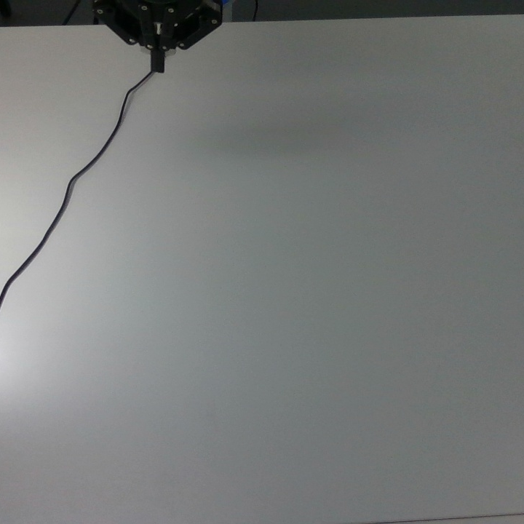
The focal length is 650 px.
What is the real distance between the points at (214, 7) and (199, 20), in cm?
2.0
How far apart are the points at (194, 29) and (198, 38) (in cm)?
1.1
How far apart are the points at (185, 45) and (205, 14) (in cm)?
4.2
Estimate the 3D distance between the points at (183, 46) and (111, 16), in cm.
7.8
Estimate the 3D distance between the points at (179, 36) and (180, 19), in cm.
3.2
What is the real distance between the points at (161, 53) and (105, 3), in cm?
7.9
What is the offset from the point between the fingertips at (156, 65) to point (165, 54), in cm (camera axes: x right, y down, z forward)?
1.3, -0.3, -2.6
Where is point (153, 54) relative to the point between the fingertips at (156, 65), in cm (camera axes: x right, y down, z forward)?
0.1, -0.1, -3.3
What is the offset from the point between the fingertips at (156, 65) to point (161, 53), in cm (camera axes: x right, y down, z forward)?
1.0, -0.2, -3.3
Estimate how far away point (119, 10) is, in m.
0.63
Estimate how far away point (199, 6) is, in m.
0.62
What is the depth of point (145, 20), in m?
0.62
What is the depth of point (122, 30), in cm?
64.3
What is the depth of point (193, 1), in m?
0.61
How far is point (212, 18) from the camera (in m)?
0.63
